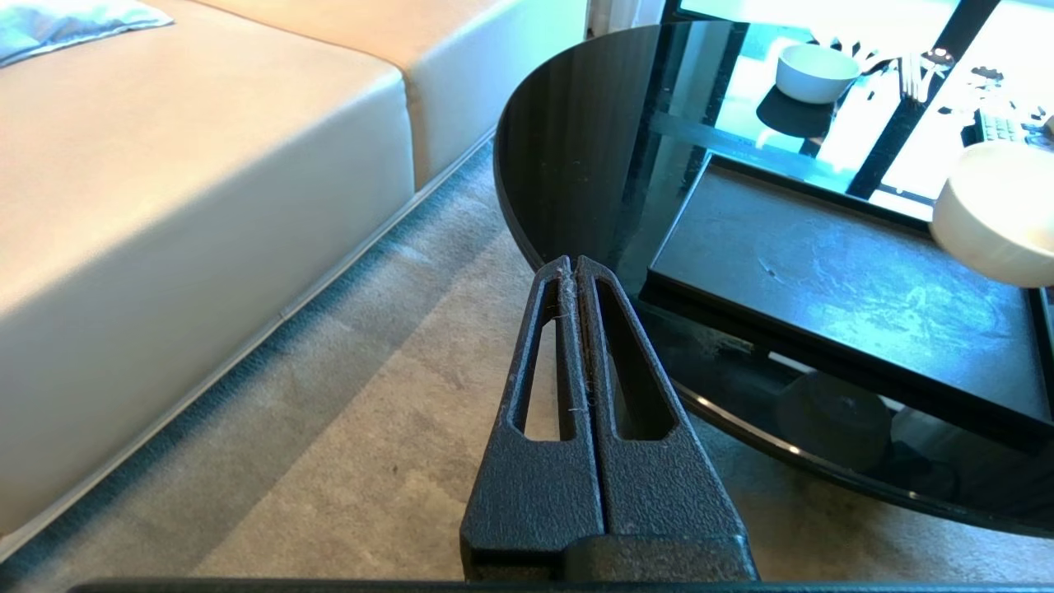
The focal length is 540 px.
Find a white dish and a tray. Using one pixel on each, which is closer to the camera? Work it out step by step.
White dish: at (818, 71), depth ≈ 82.8 cm
Tray: at (807, 270), depth ≈ 54.6 cm
Comparison: 54.6 < 82.8
Closer: tray
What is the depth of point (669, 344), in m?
0.471
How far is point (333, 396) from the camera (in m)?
0.932
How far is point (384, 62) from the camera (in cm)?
91.6
